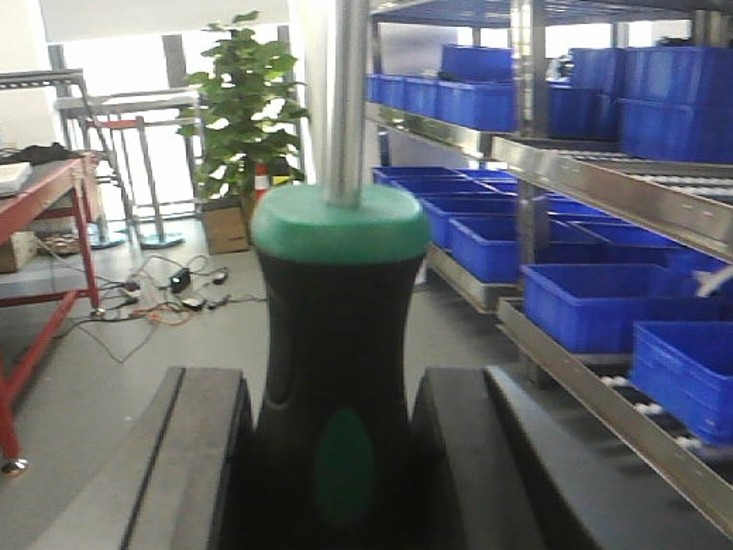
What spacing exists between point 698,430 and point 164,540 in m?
1.674

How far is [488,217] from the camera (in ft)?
9.013

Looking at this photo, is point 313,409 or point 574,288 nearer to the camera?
point 313,409

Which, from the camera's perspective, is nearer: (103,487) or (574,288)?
(103,487)

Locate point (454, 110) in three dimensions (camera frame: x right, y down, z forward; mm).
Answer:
(313, -584, 2471)

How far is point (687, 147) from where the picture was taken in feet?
6.130

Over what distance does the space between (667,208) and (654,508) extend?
4.695ft

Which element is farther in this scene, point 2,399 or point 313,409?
point 2,399

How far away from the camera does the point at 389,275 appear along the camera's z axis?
0.299 ft

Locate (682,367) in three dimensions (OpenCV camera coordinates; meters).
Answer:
(0.686, 0.199, 1.578)

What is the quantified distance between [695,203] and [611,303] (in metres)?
0.613

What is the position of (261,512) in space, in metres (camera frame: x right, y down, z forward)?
(-0.014, 0.033, 0.098)

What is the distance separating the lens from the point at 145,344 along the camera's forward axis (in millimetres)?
3011

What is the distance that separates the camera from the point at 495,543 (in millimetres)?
78

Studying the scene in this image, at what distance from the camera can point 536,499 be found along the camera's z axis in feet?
0.395

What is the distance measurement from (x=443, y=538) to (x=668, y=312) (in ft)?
6.584

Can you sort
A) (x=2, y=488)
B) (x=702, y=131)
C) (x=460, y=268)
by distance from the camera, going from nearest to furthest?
(x=2, y=488) < (x=702, y=131) < (x=460, y=268)

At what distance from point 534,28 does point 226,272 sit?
2.324 m

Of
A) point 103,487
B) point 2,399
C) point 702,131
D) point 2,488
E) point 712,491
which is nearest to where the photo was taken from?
point 103,487

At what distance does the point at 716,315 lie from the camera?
1952 mm

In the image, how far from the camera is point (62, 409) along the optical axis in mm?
2498

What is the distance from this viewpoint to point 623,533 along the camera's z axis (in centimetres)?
9.2

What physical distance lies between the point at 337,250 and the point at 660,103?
209.4 cm
